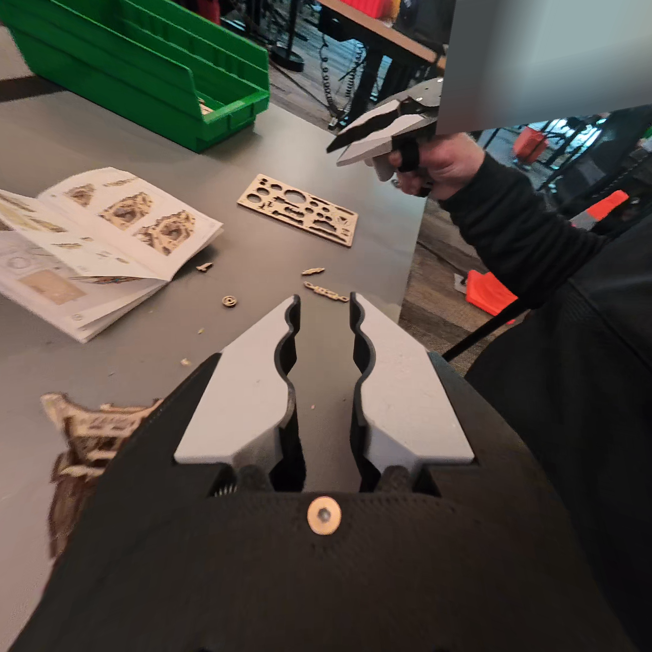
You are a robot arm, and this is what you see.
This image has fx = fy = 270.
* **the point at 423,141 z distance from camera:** 0.319 m
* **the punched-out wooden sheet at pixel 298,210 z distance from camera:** 0.401 m
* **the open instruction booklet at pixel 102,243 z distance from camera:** 0.267 m
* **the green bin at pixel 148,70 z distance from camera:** 0.338 m
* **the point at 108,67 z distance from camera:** 0.352 m
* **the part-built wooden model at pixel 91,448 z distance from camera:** 0.146 m
